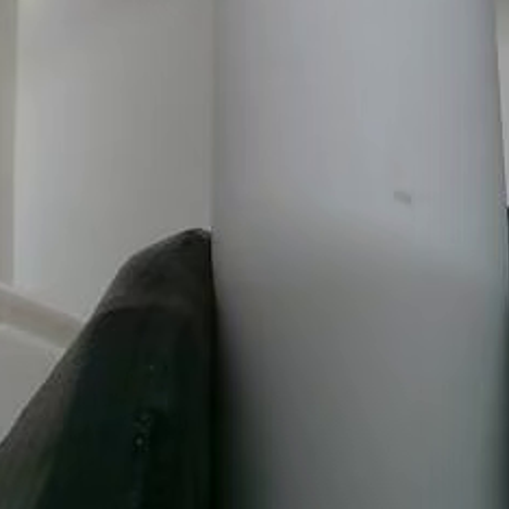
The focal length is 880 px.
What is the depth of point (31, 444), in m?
0.062
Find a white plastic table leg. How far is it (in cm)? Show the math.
Position in the image: (362, 251)
Endpoints: (213, 212), (503, 204)
Size in pixels = √((503 − 213)² + (212 − 204)²) = 290 px
Physical size ≈ 2.7 cm
Distance from the camera = focal length × physical size ÷ size in pixels = 880 × 2.7 ÷ 290 = 8.2 cm
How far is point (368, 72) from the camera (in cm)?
8.0
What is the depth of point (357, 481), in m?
0.071
